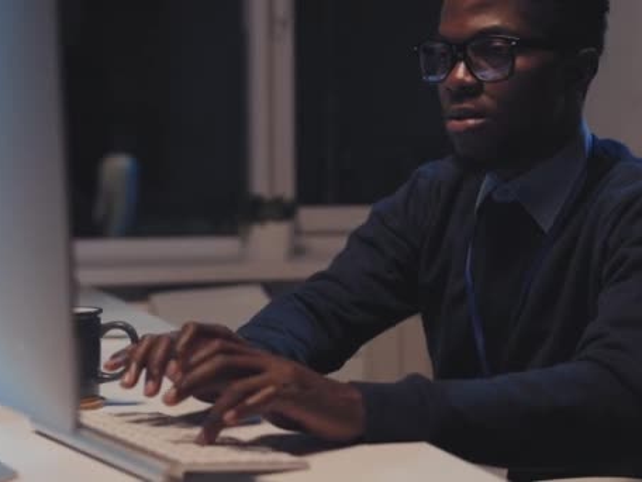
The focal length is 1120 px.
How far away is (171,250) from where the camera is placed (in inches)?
120

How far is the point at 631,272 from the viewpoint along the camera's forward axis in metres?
1.21

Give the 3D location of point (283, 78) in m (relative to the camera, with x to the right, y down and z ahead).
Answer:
(-0.10, -0.44, 3.00)

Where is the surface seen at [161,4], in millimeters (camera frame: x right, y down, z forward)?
(-521, -769, 3662)

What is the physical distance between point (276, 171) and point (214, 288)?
0.37 metres

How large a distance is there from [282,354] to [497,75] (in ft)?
1.41

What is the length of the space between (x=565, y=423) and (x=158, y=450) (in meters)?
0.42

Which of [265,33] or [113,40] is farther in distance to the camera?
[113,40]

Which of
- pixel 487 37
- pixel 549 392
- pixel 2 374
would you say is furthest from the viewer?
pixel 487 37

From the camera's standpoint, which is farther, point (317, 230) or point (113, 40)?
point (113, 40)

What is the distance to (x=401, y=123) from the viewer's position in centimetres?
321

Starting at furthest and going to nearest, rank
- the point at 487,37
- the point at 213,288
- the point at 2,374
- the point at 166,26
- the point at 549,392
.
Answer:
the point at 166,26 → the point at 213,288 → the point at 487,37 → the point at 549,392 → the point at 2,374

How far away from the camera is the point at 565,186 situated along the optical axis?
1386mm

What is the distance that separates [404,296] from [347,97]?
1.68 m

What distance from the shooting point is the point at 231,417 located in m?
0.91

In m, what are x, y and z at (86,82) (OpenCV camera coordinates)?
(-0.85, -0.57, 4.08)

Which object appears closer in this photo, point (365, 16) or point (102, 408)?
point (102, 408)

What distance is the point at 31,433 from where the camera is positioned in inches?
40.4

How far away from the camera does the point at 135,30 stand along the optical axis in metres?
3.83

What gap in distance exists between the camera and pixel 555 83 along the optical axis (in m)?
1.40

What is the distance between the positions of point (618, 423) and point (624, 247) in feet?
0.75

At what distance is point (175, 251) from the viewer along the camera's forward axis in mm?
3055

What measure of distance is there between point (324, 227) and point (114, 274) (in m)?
0.62
